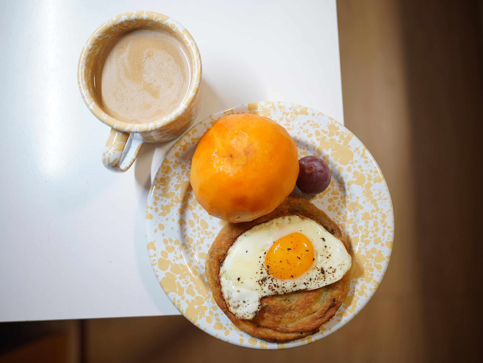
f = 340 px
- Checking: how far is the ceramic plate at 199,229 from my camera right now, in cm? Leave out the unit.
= 30.8
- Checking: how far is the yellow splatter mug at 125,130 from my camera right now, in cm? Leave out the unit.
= 23.3
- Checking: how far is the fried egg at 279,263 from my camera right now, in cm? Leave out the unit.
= 27.8
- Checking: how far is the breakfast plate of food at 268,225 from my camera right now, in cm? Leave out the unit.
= 28.6
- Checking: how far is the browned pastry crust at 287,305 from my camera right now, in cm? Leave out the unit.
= 29.0
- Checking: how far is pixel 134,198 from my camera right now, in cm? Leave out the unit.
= 32.1
